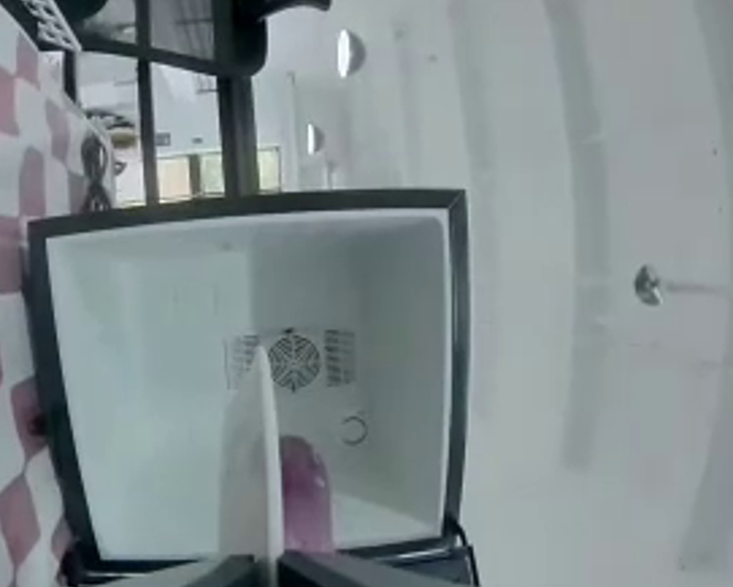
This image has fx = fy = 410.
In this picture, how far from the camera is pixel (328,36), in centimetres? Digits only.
475.9
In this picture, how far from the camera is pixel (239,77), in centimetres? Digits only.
73.2
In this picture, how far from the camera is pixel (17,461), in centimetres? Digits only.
29.0
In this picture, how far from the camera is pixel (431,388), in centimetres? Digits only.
49.4
